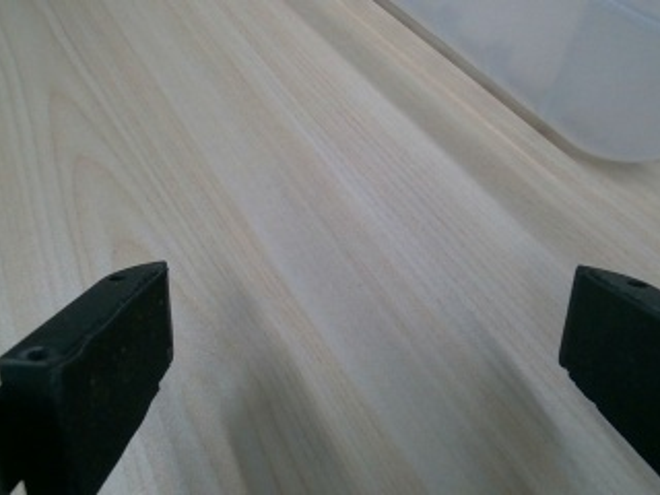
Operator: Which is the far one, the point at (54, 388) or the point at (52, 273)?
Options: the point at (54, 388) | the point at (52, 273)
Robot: the point at (52, 273)
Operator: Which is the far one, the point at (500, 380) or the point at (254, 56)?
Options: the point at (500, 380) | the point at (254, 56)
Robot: the point at (254, 56)
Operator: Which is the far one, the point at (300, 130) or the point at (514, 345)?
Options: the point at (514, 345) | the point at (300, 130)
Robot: the point at (300, 130)
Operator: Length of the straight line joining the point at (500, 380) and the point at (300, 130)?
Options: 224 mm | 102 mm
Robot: 102 mm
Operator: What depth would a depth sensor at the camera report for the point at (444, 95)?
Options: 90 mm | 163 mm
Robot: 163 mm
